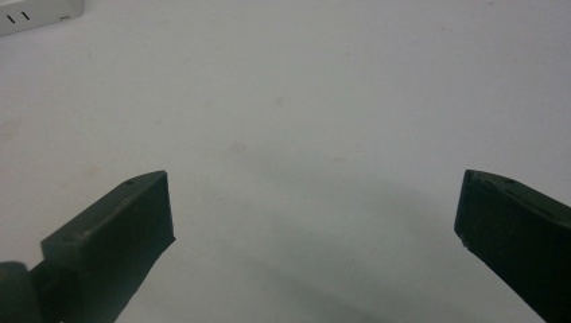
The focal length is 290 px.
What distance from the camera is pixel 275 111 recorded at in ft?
0.612

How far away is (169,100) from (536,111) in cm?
22.8

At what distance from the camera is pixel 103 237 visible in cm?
6.0

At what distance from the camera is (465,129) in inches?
6.40

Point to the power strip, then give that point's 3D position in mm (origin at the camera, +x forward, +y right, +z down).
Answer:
[37, 15], at (273, -233, -137)

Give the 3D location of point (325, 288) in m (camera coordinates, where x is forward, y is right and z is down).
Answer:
(0.123, 0.017, 0.054)

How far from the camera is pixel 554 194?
136 millimetres

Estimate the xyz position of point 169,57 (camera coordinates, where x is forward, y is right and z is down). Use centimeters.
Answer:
(23.7, -9.4, -8.5)

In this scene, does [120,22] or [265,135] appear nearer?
[265,135]

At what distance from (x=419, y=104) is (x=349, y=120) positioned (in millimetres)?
44

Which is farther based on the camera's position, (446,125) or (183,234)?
(446,125)

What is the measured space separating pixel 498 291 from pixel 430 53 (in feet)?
0.512

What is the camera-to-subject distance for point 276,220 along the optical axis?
144mm

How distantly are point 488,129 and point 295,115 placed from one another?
10.9 cm

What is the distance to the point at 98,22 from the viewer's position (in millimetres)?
288

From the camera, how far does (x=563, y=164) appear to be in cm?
14.4

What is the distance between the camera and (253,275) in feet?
0.425

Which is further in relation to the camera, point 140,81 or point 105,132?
point 140,81
